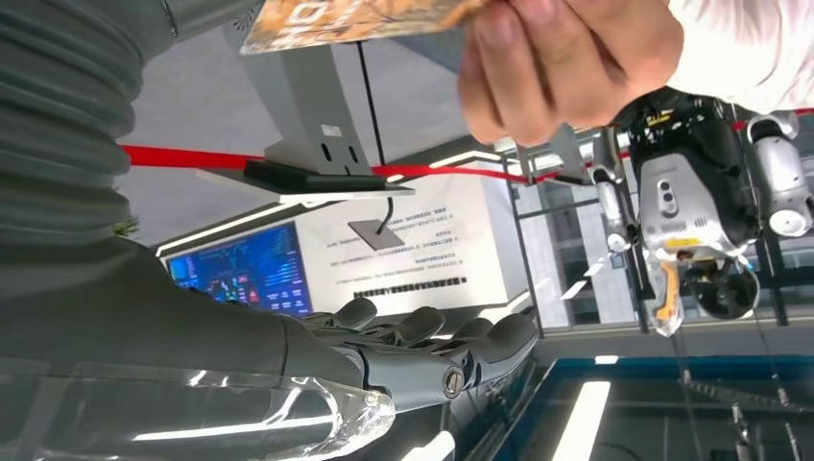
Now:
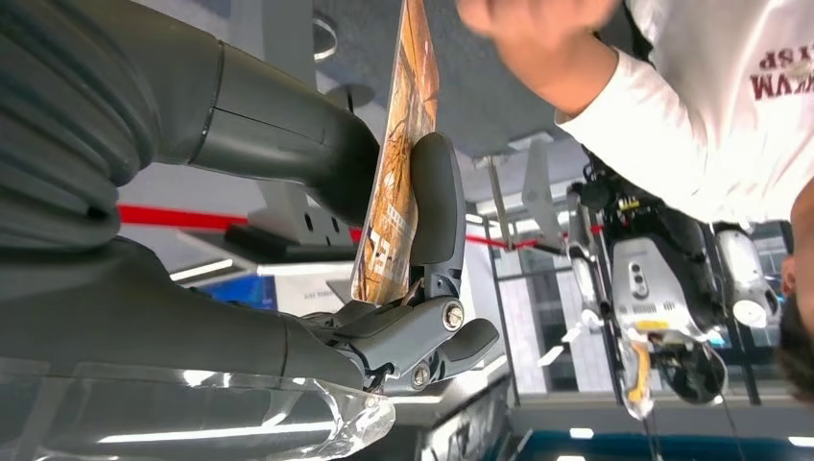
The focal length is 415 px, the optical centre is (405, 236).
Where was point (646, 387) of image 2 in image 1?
[675, 305]
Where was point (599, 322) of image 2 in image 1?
[626, 245]
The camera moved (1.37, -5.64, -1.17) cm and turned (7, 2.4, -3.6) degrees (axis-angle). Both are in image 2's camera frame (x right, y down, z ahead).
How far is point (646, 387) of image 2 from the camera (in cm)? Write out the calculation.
In image 1: (675, 305)
Lens distortion: small
Corrected for the turn = (675, 305) rotated by (-7, -2.4, 3.6) degrees = (652, 372)
Parallax in y = 372 - 387 = -15 px
Pixels from centre = 372 - 236 = 136 px
Depth = (focal length * move down - pixels from centre * move ahead) / parallax = (415 * (-5.64) - 136 * (-1.17)) / (-15) = (-2340.6 - (-159.12)) / (-15) = -2181.48 / (-15) = 145.4 cm
